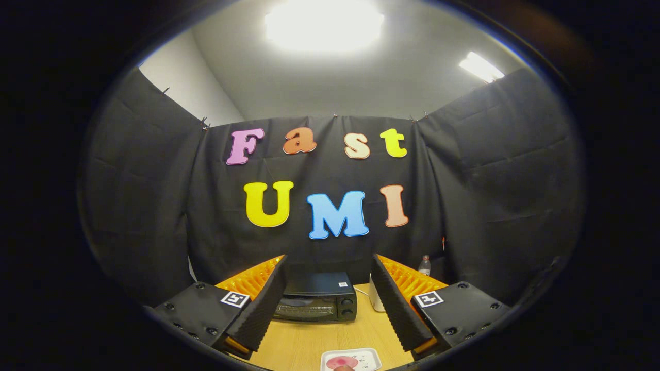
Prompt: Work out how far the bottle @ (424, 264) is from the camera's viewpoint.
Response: 63.8 cm

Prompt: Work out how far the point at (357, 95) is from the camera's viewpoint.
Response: 192.6 cm

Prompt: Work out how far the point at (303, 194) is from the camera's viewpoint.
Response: 102.4 cm

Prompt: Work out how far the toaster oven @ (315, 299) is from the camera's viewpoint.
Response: 43.9 cm

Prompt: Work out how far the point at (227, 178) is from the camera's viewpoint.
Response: 99.7 cm

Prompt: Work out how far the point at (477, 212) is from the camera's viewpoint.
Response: 69.8 cm

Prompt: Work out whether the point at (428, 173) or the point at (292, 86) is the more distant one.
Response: the point at (292, 86)

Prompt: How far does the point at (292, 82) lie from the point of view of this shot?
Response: 172.9 cm

